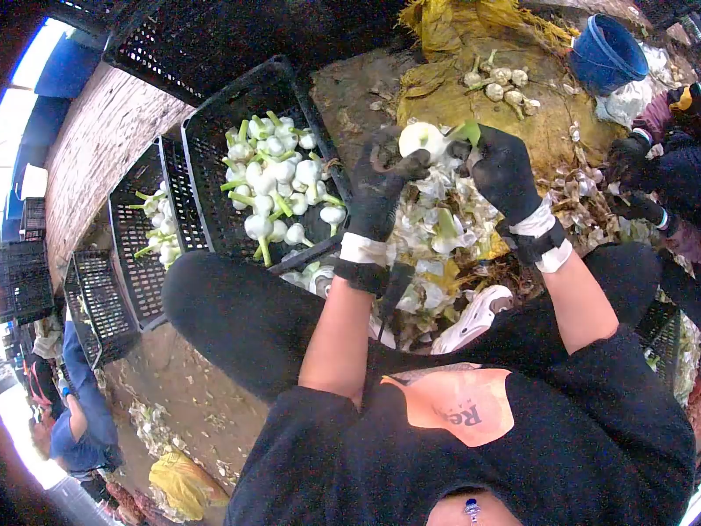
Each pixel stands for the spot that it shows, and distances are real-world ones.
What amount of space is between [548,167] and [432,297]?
1.722ft

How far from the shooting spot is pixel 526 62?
554 mm

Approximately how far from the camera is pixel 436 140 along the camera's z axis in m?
0.28

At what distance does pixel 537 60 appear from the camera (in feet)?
1.79

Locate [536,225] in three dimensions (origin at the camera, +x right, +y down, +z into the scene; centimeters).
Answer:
(19.8, -4.0, 23.6)

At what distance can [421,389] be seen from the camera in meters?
0.26

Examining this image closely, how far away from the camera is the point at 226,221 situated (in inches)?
23.66

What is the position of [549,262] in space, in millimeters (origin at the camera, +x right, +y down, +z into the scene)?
(220, 1, 240)

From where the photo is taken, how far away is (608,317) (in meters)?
0.21

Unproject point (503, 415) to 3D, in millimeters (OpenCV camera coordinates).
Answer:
(135, 142, 187)

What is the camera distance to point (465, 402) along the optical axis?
0.23 meters

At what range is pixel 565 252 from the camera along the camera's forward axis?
0.23 m

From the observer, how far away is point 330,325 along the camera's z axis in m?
0.32

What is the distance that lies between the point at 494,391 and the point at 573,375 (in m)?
0.11
